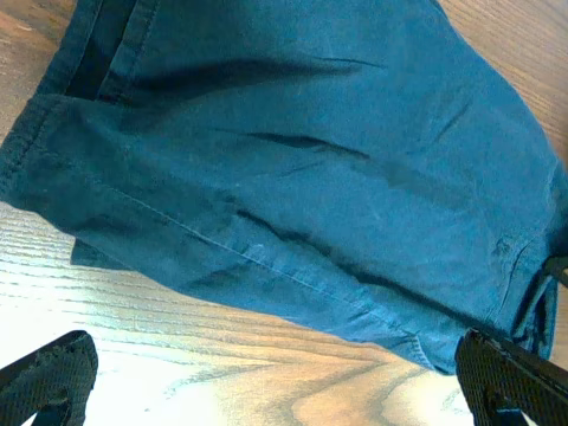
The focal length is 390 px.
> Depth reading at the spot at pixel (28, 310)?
~22 centimeters
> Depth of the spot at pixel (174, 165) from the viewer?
~23 centimeters
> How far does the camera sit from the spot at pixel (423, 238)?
~34 centimeters
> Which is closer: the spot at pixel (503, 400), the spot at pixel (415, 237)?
the spot at pixel (503, 400)
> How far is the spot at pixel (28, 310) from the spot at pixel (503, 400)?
~24 centimeters
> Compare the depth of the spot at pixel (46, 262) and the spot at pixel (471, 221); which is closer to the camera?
the spot at pixel (46, 262)
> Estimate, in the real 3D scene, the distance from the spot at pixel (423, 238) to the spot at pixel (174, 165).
~22 centimeters
